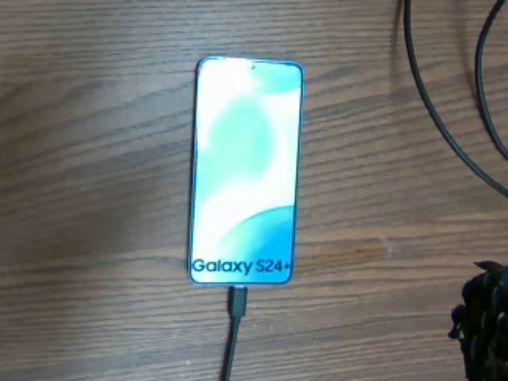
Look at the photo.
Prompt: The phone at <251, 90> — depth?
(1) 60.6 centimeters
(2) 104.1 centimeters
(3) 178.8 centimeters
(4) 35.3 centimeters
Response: 4

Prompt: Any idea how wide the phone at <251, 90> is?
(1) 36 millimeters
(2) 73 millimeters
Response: 2

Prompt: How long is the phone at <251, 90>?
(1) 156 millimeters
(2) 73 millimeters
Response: 1

